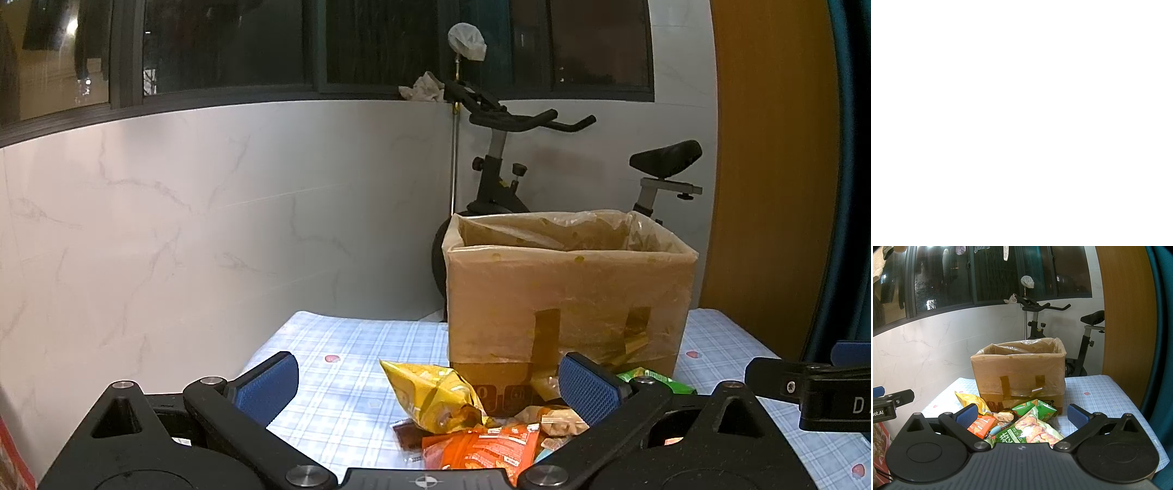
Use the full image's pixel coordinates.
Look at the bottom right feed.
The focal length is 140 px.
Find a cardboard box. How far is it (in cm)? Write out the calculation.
Position in the image: (1021, 377)
Edges: (973, 373), (1065, 376)
Size in pixels = √((1065 - 973)² + (376 - 373)²) = 92 px
Real size ≈ 28.8 cm
Depth = focal length · real size / size in pixels = 140 · 28.8 / 92 = 43.8 cm
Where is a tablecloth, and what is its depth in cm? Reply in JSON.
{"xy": [1098, 392], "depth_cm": 53.3}
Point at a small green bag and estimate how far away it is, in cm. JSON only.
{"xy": [1045, 412], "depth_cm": 34.6}
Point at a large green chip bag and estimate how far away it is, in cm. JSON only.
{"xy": [1032, 433], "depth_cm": 27.9}
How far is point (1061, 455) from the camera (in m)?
0.049
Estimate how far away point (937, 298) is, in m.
1.098
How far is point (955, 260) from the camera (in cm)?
106.0
